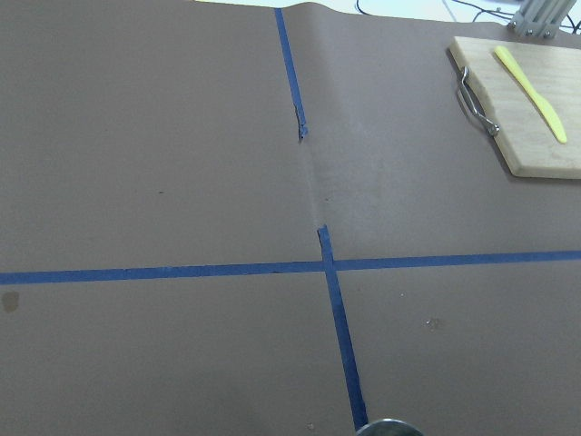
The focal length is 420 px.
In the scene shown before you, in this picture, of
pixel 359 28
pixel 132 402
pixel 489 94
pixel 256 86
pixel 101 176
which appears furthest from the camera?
pixel 359 28

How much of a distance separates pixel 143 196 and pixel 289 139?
6.27 inches

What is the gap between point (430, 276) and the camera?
37.5 cm

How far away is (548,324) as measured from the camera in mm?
367

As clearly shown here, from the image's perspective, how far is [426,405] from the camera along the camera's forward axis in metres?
0.311

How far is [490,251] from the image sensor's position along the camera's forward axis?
40.3cm

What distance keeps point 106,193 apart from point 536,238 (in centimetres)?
41.2

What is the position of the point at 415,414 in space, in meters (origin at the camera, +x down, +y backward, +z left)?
(0.141, -0.306, -0.090)

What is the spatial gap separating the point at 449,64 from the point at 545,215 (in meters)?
0.249

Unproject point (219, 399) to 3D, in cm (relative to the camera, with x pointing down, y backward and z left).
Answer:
(12.4, -29.2, 5.0)

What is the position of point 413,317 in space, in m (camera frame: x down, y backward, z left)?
(0.081, -0.350, -0.101)

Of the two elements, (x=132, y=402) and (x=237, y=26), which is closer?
(x=132, y=402)

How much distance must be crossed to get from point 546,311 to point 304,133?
11.17 inches

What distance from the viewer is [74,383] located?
283 mm

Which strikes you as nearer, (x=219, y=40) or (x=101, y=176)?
(x=101, y=176)

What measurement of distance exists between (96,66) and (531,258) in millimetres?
490

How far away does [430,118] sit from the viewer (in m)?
0.501

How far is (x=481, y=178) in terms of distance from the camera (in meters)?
0.457

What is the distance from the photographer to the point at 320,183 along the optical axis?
41.5 centimetres

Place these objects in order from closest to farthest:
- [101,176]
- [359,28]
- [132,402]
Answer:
[132,402], [101,176], [359,28]

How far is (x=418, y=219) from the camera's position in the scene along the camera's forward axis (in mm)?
410

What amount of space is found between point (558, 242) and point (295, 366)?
300 millimetres

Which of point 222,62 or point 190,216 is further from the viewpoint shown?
point 222,62
